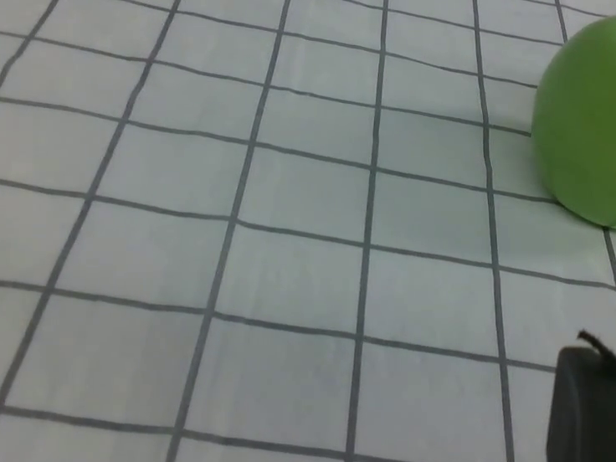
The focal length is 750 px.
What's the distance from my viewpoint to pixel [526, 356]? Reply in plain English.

The estimated depth of pixel [526, 356] from the camera is 0.244 meters.

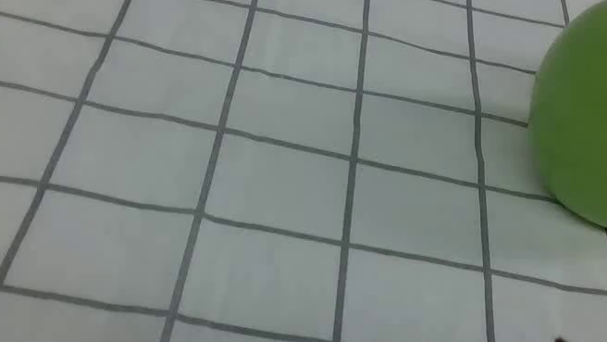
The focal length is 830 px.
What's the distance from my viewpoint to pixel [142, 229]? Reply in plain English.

The estimated depth of pixel [142, 229] from the camera is 0.255 meters.

